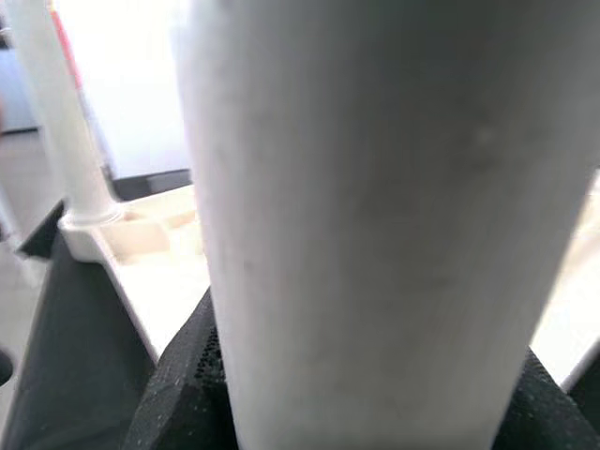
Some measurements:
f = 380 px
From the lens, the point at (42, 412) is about 230 mm away.
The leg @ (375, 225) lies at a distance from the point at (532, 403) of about 47 mm.
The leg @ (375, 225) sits 45 mm from the camera.
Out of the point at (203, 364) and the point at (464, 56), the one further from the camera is the point at (203, 364).
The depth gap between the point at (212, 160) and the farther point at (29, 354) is 222 mm.
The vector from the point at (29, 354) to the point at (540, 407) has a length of 322 mm.
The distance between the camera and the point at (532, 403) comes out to 63 mm.
